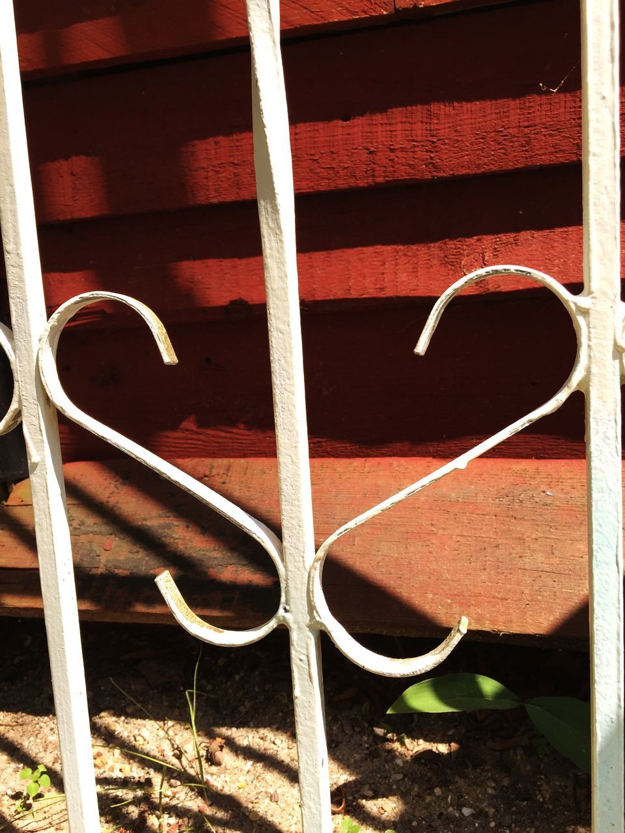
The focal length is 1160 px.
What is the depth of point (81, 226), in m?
0.807
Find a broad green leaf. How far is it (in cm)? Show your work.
Location: (455, 696)
Edge pixels: (395, 701), (513, 692)
Span in the image = sqrt((513 - 395)**2 + (701 - 692)**2) = 118 px
Actual span ~ 7.0 cm
Distance from the camera = focal length * actual span / span in the image = 1160 * 7.0 / 118 = 68.8 cm
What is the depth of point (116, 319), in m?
0.809
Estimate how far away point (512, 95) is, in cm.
69.5
